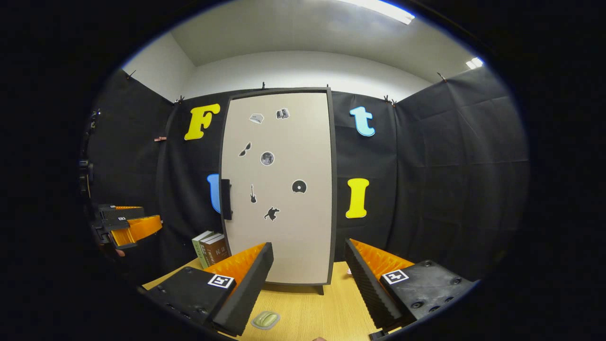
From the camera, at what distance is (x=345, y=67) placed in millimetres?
541

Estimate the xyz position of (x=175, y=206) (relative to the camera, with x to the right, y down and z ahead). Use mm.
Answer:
(-441, 126, 372)

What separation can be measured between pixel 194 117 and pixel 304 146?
490 mm

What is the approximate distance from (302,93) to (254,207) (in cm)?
19.5

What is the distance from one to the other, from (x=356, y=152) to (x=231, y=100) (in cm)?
37.0

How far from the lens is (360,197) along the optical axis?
1.424ft

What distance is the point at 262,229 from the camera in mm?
189

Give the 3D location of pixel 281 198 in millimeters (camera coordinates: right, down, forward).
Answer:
(-28, 36, 189)

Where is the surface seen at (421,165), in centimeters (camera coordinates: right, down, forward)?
(34.2, -2.7, 34.6)

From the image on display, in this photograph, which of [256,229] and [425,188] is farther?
[425,188]

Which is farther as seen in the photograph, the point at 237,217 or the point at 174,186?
the point at 174,186

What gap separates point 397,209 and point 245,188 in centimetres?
46.7

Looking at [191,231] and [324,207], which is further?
[191,231]

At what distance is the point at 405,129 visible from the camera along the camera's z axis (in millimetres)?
411

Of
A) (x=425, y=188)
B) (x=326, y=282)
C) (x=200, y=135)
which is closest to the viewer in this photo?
(x=326, y=282)

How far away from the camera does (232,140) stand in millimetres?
197

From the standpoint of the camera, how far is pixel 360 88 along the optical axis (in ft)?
1.66

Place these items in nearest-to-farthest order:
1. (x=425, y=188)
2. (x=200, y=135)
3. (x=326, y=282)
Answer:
(x=326, y=282) → (x=425, y=188) → (x=200, y=135)

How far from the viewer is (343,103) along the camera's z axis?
44.5 cm

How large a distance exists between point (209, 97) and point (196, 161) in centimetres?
28.4

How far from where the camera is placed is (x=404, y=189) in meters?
0.41

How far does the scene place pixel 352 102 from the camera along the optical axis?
45.0 centimetres

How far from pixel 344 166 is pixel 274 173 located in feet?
0.95
